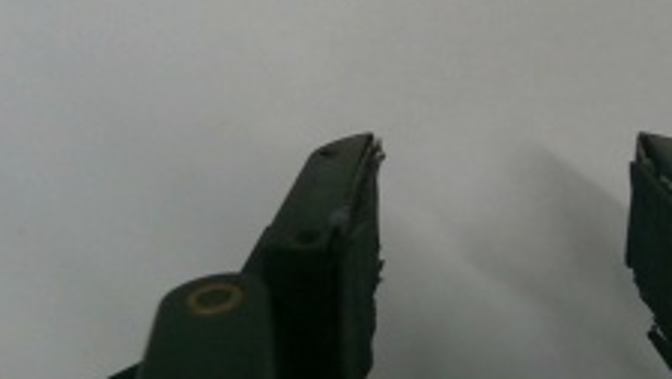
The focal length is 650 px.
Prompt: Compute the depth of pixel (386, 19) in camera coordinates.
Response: 14.3 centimetres

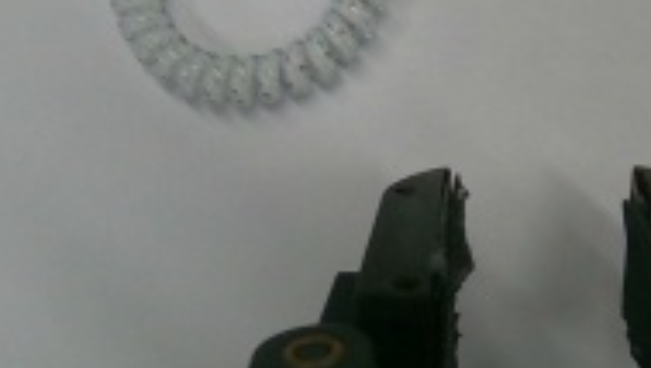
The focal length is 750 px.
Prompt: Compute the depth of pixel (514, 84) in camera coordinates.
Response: 13.1 centimetres

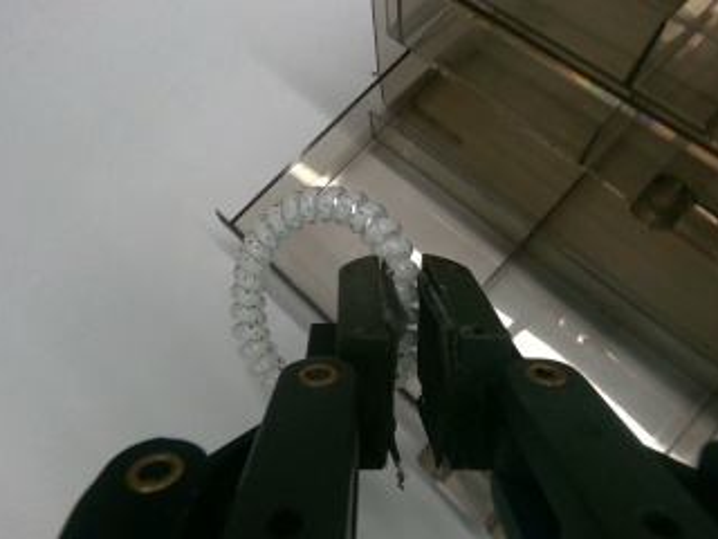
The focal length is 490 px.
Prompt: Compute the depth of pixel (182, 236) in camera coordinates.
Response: 19.5 centimetres

